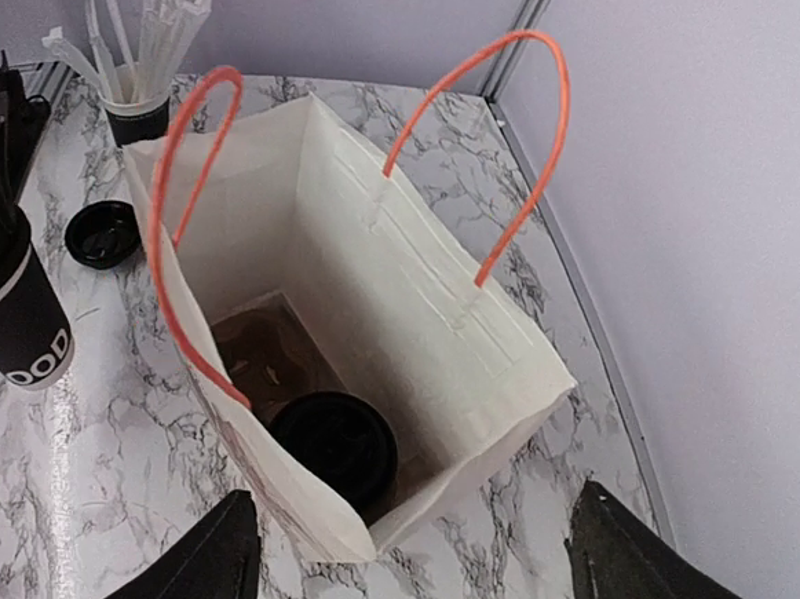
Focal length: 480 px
Question: what's the forward distance to the white paper bag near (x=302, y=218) from the fingertips along the tool axis
Answer: 9.7 in more.

Question: How much lateral travel brings the tool tip in line with the white paper bag?
Answer: 3.0 in left or so.

